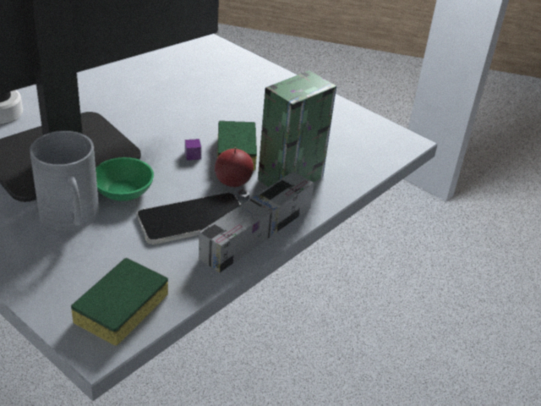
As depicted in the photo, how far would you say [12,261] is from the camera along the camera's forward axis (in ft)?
3.33

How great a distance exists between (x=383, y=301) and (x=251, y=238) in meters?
1.34

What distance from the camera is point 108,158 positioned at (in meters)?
1.20

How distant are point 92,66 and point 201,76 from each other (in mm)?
327

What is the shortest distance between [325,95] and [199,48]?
512mm

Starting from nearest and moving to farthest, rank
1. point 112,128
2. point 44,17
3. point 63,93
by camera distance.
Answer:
point 44,17 → point 63,93 → point 112,128

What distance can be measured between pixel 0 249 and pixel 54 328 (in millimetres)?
172

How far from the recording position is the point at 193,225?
108.9 cm

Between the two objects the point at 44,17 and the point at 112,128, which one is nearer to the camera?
the point at 44,17

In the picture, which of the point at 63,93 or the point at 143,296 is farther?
the point at 63,93

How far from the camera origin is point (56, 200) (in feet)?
3.40

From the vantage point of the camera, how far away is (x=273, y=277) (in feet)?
7.76

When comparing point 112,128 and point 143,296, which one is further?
point 112,128

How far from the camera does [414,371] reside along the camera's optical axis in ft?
6.92

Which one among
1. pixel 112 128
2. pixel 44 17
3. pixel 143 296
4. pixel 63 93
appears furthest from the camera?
pixel 112 128

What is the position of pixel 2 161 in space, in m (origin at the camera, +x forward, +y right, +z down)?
(1.171, -0.417, -0.064)

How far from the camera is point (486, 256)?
2.52 meters

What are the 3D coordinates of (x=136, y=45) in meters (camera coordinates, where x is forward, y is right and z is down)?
(1.190, -0.212, -0.249)

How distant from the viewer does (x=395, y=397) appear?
2.04 meters

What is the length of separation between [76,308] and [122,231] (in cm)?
18.8

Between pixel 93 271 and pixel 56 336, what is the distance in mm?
118

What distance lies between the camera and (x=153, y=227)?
1.08 metres

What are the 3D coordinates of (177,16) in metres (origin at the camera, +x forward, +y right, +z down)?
(1.213, -0.149, -0.300)
